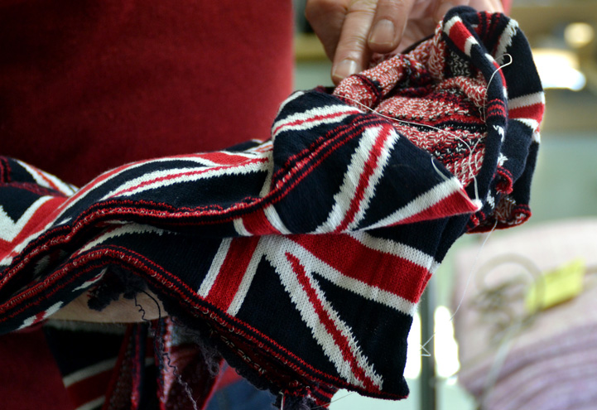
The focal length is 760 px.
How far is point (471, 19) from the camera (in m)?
0.33
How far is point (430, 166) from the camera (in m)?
0.27
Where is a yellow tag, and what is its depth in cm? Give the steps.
Pixel: (556, 287)
Opposite edges: (526, 306), (584, 267)
Apparent size = sqrt((584 - 526)^2 + (306 - 267)^2) = 70 px
Physical size ≈ 6.0 cm
Distance = focal length * physical size / apparent size = 760 * 6.0 / 70 = 65.1 cm
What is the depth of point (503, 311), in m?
0.67
